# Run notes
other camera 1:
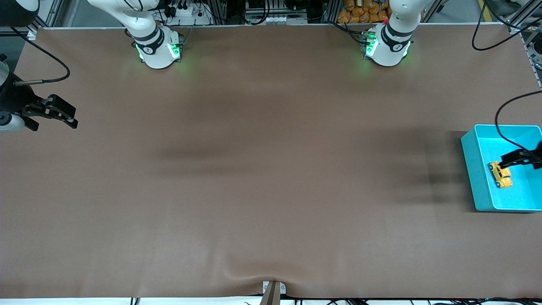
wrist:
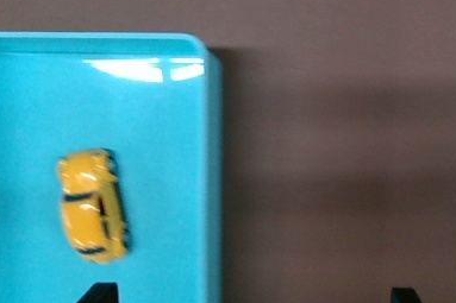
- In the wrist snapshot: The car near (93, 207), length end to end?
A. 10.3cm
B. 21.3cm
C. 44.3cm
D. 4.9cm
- A
